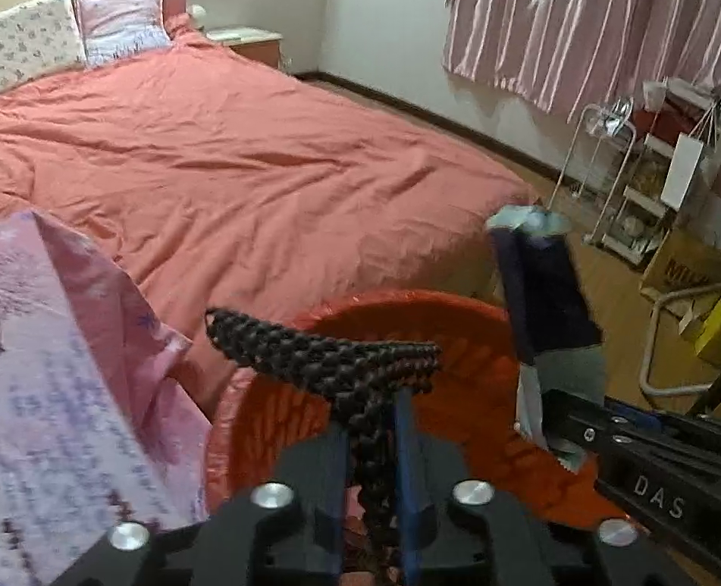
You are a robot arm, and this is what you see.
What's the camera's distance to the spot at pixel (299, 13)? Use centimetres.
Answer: It's about 250.2cm away.
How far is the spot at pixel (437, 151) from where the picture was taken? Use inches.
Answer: About 43.9in.
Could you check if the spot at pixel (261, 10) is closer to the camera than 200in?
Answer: yes
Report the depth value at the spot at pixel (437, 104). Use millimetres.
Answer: Approximately 2492mm.
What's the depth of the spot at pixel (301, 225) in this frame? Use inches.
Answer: Depth: 32.1in.
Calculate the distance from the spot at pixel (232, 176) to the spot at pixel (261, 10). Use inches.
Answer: The distance is about 77.2in.
